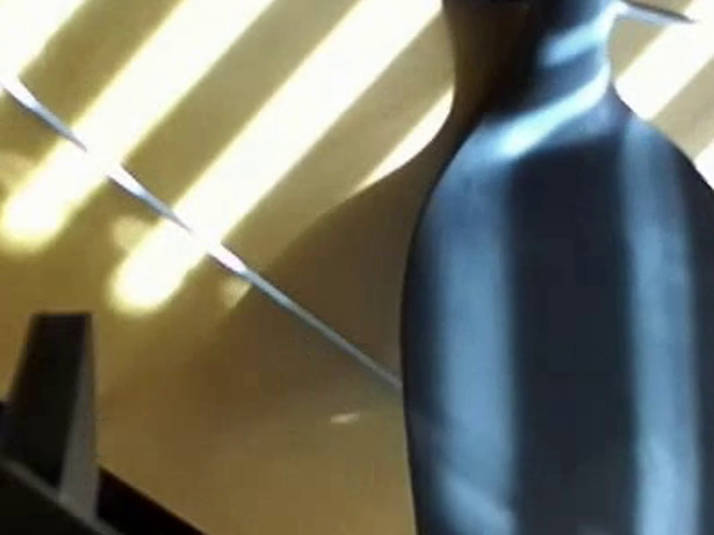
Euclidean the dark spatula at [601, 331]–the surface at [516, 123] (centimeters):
5.2
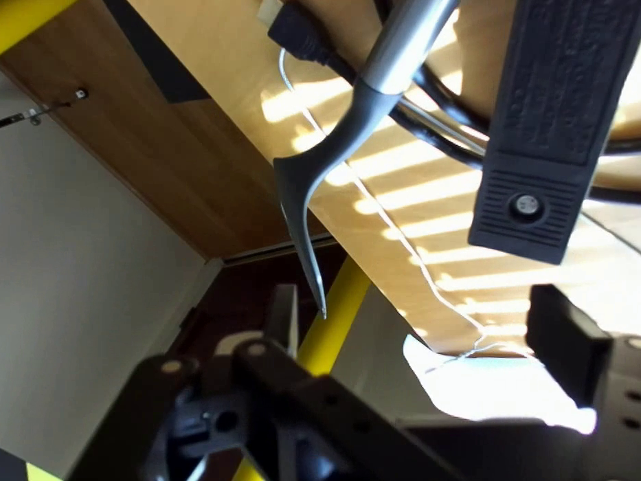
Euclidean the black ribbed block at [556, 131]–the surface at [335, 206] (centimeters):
18.8
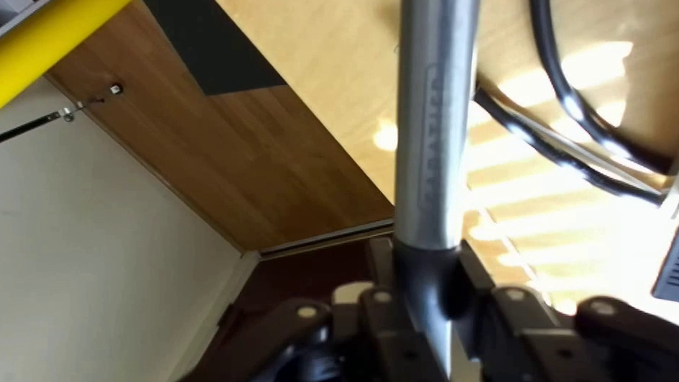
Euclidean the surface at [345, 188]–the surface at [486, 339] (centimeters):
146.5
